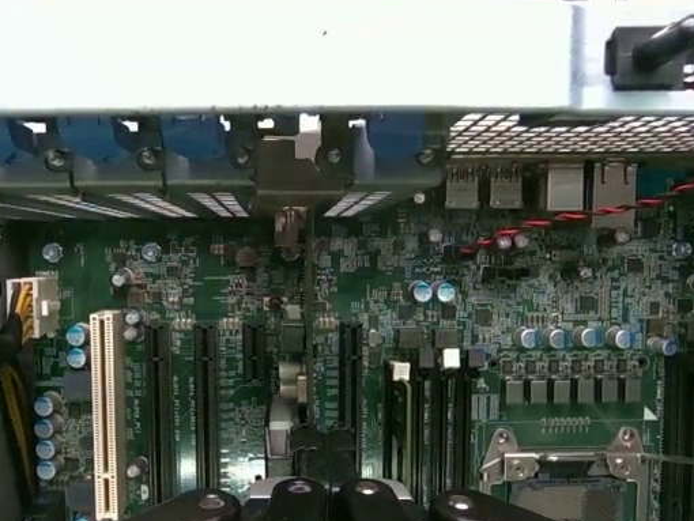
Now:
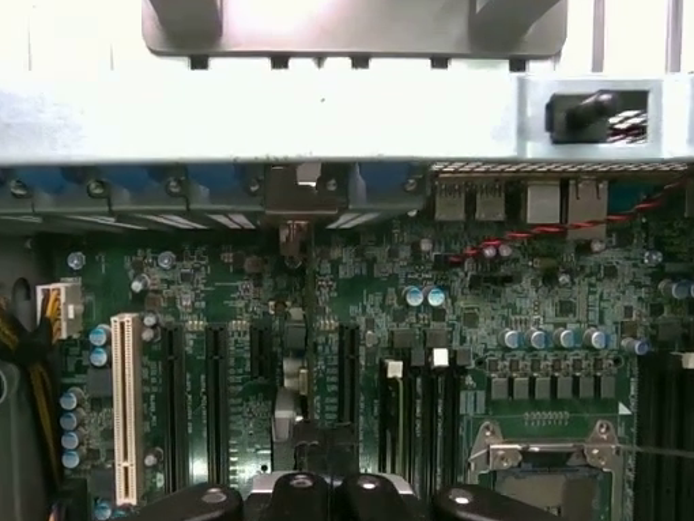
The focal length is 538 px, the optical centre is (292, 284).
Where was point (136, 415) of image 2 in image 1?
[118, 421]
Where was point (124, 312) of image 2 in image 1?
[104, 308]
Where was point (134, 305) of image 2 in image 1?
[115, 301]
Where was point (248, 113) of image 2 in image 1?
[230, 49]
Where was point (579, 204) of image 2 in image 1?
[604, 189]
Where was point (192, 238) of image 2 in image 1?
[179, 228]
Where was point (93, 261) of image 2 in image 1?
[71, 254]
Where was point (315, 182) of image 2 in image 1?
[314, 155]
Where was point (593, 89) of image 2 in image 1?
[667, 19]
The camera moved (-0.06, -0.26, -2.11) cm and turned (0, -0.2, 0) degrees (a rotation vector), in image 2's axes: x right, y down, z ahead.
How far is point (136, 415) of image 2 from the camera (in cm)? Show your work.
In image 1: (118, 421)
Lens distortion: small
Without the rotation = (118, 421) rotated by (0, 0.2, 0) degrees = (120, 421)
Shift in x = 120 - 136 = -16 px
Pixels from centre = 120 - 292 = -172 px
Depth = (focal length · move right - pixels from centre · move ahead) / shift = (538 · (-0.06) - (-172) · (-2.11)) / (-16) = (-32.28 - 362.92) / (-16) = -395.2 / (-16) = 24.7 cm
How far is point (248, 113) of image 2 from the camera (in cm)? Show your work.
In image 1: (230, 49)
Lens distortion: small
Without the rotation = (230, 49) rotated by (0, 0.2, 0) degrees = (232, 49)
Shift in y = 49 - 113 = -64 px
Pixels from centre = 49 - 284 = -235 px
Depth = (focal length · move down - pixels from centre · move ahead) / shift = (538 · (-0.26) - (-235) · (-2.11)) / (-64) = (-139.88 - 495.85) / (-64) = -635.73 / (-64) = 9.9 cm
